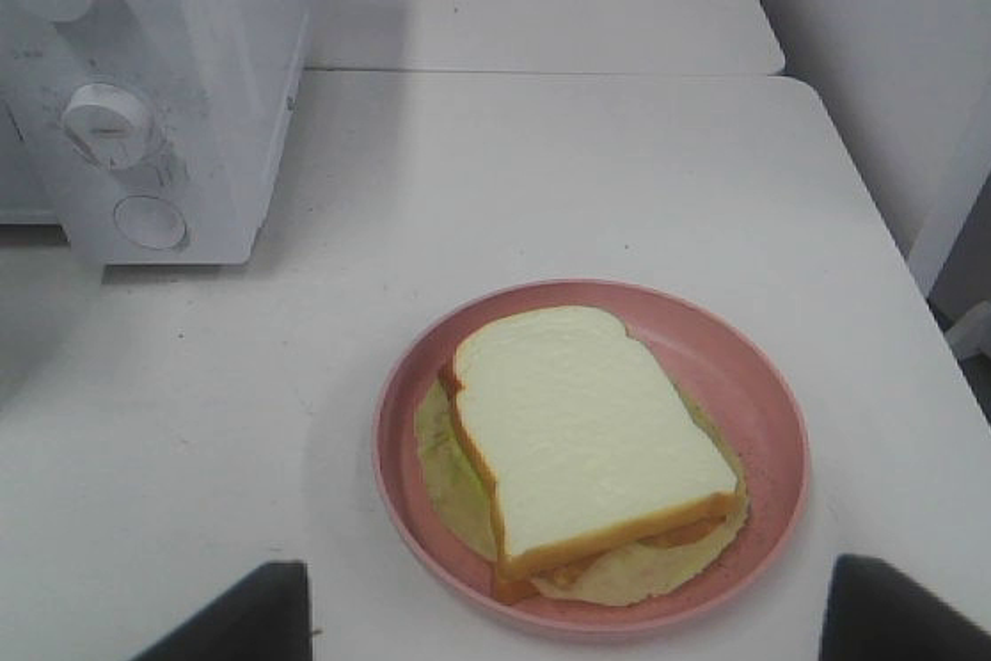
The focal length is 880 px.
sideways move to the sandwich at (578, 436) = 1.0 cm right
